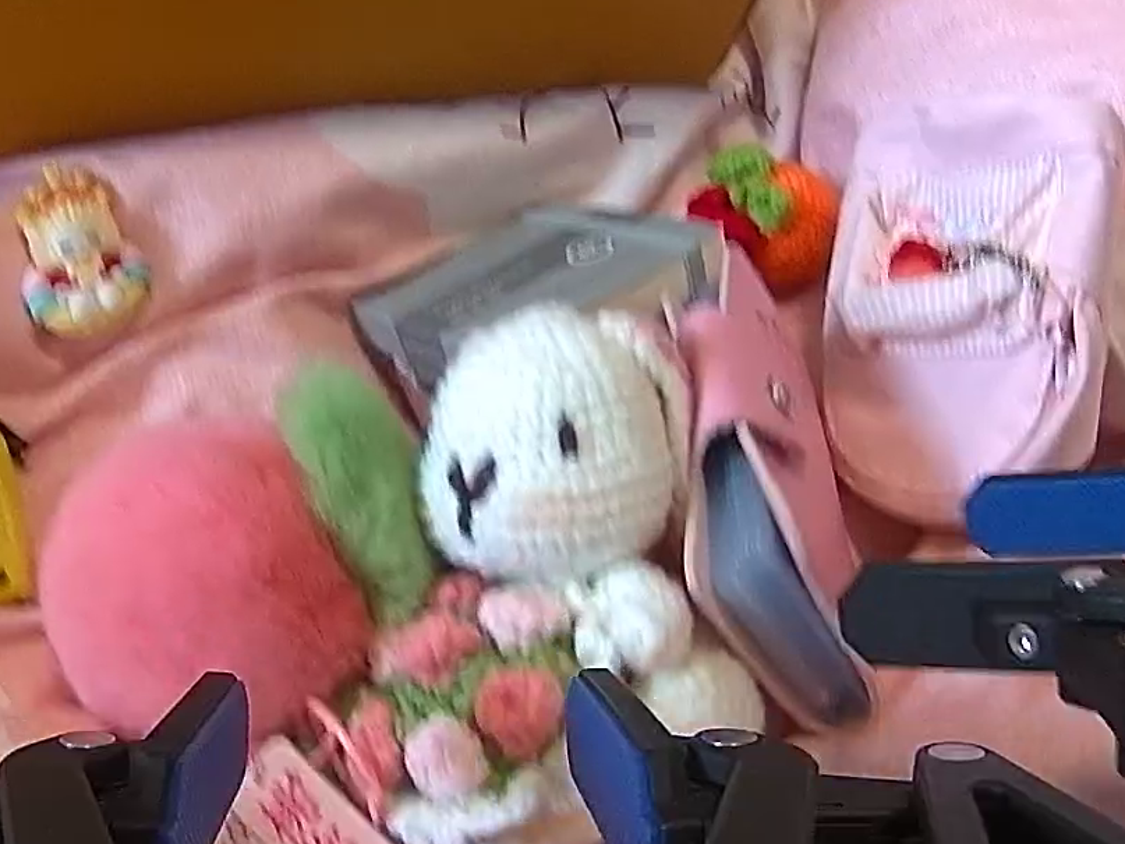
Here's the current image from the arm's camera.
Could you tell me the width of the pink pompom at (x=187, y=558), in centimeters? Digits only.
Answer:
6.4
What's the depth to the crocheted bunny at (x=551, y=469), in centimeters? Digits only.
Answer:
19.8
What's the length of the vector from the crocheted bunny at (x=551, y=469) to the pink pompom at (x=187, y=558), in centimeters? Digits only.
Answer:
7.6
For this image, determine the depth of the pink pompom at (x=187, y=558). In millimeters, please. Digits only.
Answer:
210
